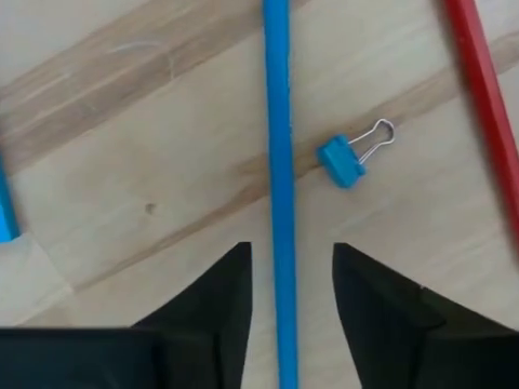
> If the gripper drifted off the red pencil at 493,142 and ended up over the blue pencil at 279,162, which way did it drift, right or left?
Left.
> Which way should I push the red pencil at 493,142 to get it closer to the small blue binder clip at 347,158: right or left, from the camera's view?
Left.
